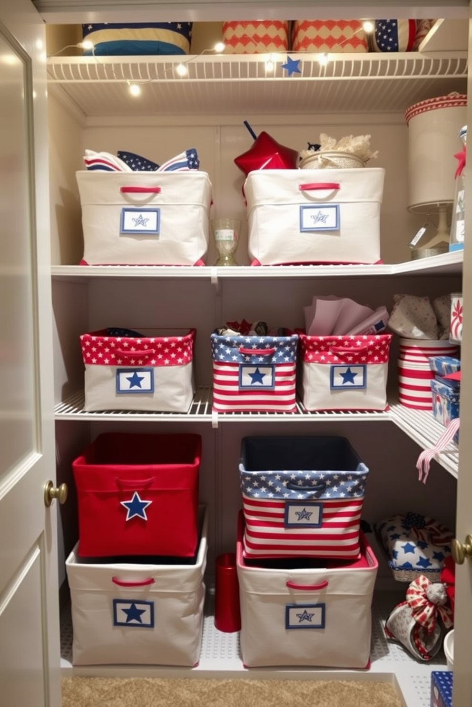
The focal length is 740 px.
depth from camera for the white lampshade at <434, 151>
A rough figure will do. Answer: Approx. 206 centimeters.
In three-dimensional space, how far apart are the spot at pixel <159, 586> and the white lampshade at <434, 151>? A rough figure will do. Answer: Approx. 143 centimeters.
How far does the camera sit from the red metal cup at <226, 594>? A rough figure will do. Answer: Approx. 220 centimeters.
Can you estimate how far the red metal cup at <226, 594> is from the red fabric storage bin at <139, 495>? A rough figure will do. Answer: Approx. 42 centimeters.
How long would a straight line from the white fabric storage bin at <138, 609> to the spot at pixel <135, 34> be? A rough figure will do. Answer: Approx. 159 centimeters.
